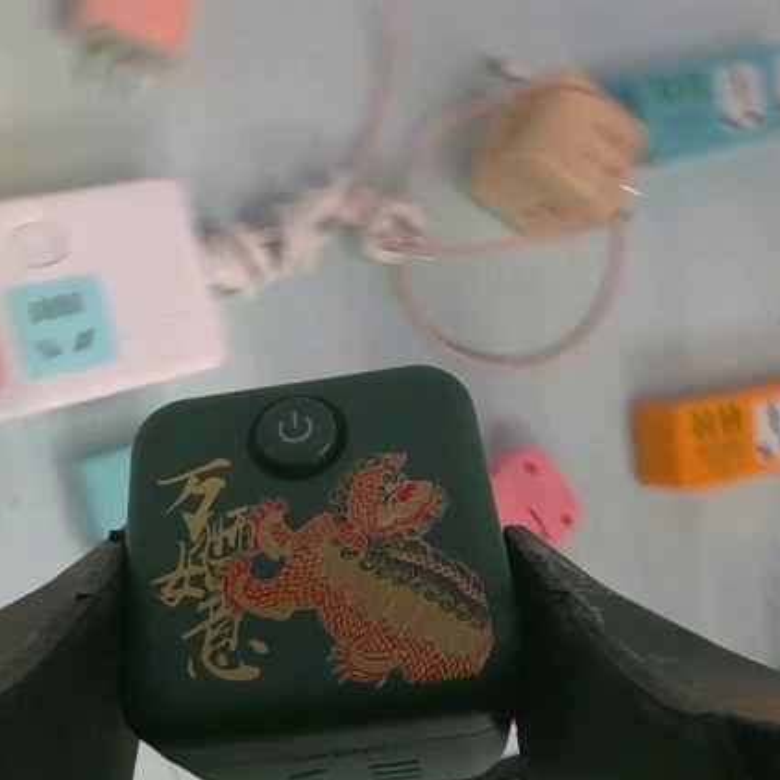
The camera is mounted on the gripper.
[request] Were the photo reflected across its vertical midline, where would the beige cube socket end up, right or left?
[reply] Left
[request] Measuring horizontal pixel position from the image's left edge, is the teal power strip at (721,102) farther from that edge than the beige cube socket?
[reply] Yes
[request] Stitching this image onto the left end of a panorama, would the teal power strip sit nearer the stitch line than the far edge?
[reply] Yes
